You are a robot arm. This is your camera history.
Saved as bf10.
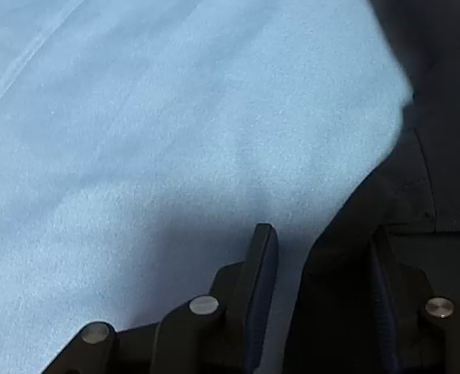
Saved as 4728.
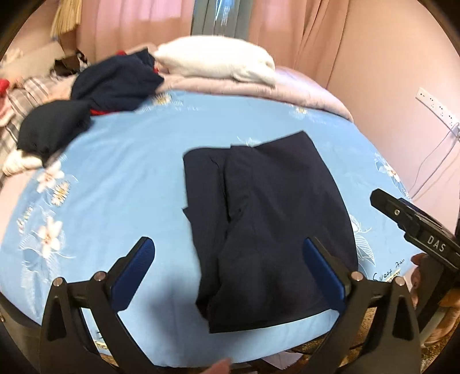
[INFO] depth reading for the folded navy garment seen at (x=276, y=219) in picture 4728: 0.230 m
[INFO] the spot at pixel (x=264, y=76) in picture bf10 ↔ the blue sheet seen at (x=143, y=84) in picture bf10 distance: 0.052 m
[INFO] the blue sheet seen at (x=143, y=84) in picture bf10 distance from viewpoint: 0.148 m
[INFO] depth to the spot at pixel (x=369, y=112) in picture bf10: 0.134 m
